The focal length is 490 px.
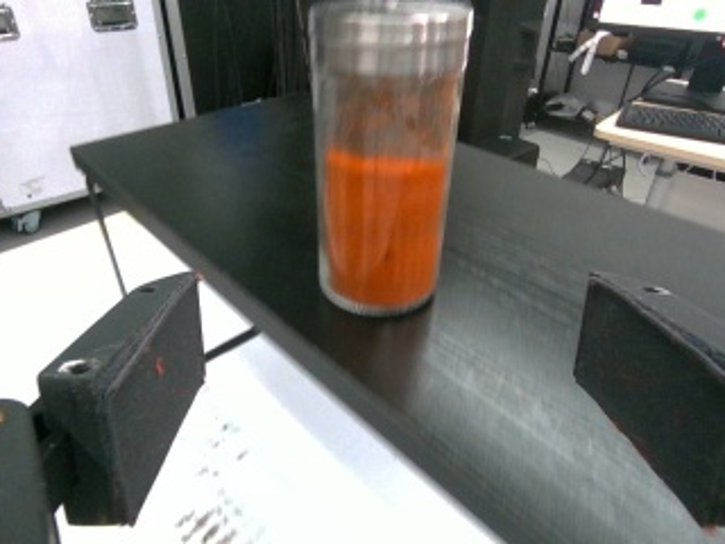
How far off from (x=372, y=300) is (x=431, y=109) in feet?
0.222

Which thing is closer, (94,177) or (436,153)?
(436,153)

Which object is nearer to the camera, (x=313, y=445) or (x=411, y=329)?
(x=411, y=329)

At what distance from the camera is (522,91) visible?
230.7cm

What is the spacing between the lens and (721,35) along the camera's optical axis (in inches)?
44.55

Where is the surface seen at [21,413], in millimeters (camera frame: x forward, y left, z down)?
(59, 42, 17)

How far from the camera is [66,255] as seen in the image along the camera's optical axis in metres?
0.598

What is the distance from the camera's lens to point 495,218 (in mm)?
247

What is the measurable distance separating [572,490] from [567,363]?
4.8 centimetres

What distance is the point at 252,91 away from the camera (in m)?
2.164

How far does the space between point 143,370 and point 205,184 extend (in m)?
0.221

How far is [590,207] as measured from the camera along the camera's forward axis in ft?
0.854

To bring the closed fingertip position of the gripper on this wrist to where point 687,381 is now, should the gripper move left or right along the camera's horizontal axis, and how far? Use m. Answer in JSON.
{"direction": "right", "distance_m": 0.041}

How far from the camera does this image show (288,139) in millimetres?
335

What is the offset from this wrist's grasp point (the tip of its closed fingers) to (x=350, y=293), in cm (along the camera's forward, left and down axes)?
(6.5, 0.9, 0.1)

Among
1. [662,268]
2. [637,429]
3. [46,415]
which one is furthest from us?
[662,268]

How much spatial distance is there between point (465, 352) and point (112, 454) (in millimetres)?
125

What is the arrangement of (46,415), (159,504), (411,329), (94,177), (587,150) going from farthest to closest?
(587,150) > (159,504) > (94,177) > (411,329) > (46,415)

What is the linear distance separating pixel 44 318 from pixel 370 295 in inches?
18.45

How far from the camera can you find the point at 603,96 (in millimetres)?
2792

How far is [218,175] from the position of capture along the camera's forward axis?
285 mm

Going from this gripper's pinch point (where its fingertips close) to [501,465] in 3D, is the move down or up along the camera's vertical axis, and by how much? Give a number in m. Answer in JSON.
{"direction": "down", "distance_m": 0.046}

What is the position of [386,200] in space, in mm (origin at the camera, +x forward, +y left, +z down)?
(155, -7, -22)

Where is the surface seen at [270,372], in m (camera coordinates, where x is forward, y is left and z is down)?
(0.446, 0.084, 0.092)

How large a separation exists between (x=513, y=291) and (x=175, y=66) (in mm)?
2101

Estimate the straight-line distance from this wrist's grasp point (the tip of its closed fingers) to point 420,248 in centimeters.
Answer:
6.1

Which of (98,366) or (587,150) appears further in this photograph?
(587,150)
